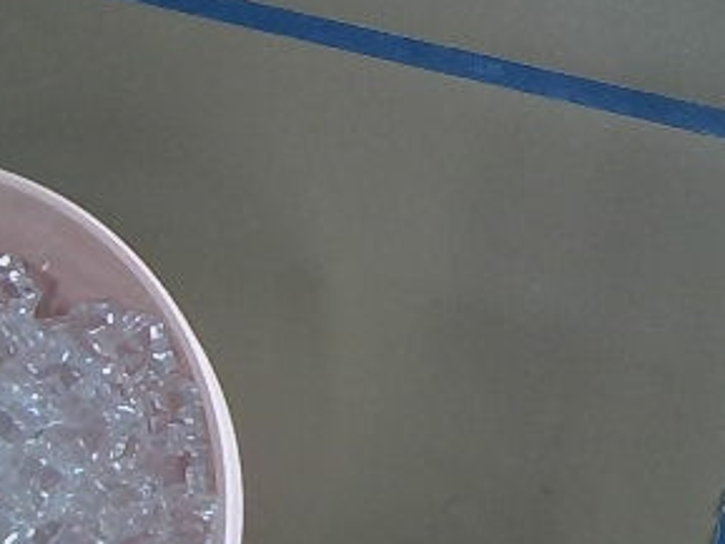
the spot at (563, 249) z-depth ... 39.8 centimeters
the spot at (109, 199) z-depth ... 43.3 centimeters
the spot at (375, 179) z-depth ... 41.6 centimeters
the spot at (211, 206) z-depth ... 42.5 centimeters
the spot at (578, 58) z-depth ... 41.1 centimeters
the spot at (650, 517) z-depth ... 37.5 centimeters
